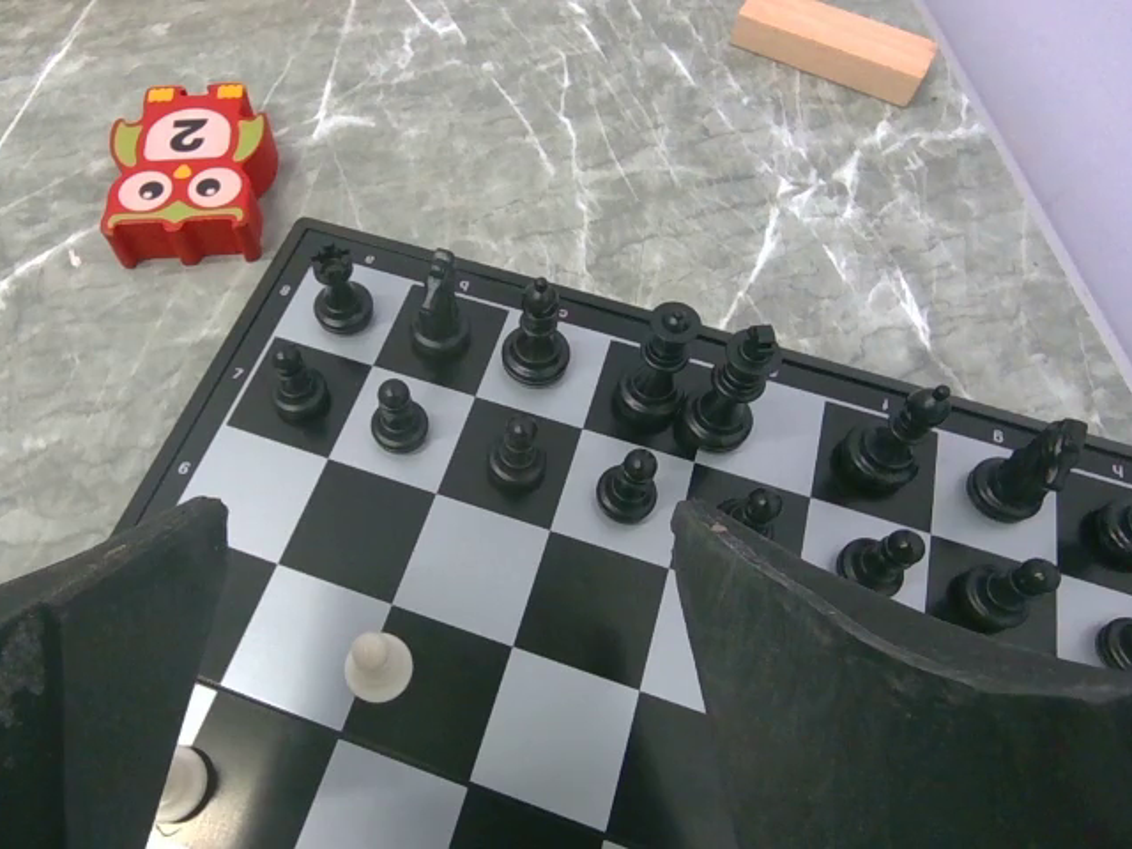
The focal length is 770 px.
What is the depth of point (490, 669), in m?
0.184
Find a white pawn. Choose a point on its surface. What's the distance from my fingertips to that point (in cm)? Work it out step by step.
Where the fingertips would meet: at (445, 517), depth ≈ 14.9 cm
White pawn: at (381, 664), depth ≈ 18.1 cm
Forward = object depth − fingertip depth = 18.1 − 14.9 = 3.2 cm
Right of the fingertips ≈ -1.7 cm
Down from the fingertips ≈ 3.9 cm
Distance = √(forward² + right² + down²) = √(3.2² + (-1.7)² + 3.9²) = 5.3 cm
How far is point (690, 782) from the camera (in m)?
0.173
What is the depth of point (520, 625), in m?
0.189
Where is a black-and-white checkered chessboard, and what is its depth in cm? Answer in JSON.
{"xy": [536, 747], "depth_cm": 17.6}
